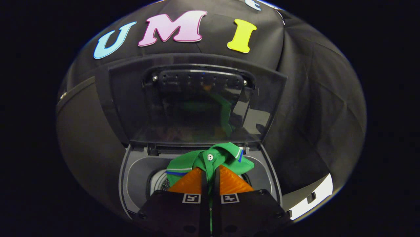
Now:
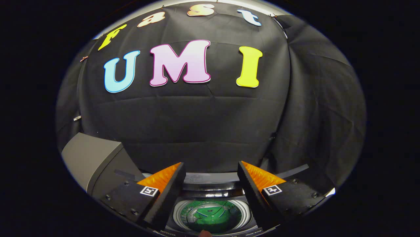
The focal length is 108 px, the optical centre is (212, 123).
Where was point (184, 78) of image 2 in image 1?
[175, 38]
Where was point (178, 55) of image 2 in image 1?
[172, 21]
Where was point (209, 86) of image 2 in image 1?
[199, 45]
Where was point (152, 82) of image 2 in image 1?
[140, 43]
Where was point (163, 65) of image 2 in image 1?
[156, 29]
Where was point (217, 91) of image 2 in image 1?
[206, 50]
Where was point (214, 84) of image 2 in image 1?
[204, 44]
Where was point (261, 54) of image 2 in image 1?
[255, 28]
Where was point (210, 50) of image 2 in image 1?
[205, 18]
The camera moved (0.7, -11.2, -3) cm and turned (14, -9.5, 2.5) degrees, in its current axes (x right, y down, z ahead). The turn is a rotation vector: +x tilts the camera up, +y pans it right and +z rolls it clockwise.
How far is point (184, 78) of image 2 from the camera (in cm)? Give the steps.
In image 1: (175, 38)
Lens distortion: too large to triangulate
Depth ≈ 52.2 cm
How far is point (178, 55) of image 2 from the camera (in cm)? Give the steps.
In image 1: (172, 21)
Lens distortion: too large to triangulate
Depth ≈ 45.5 cm
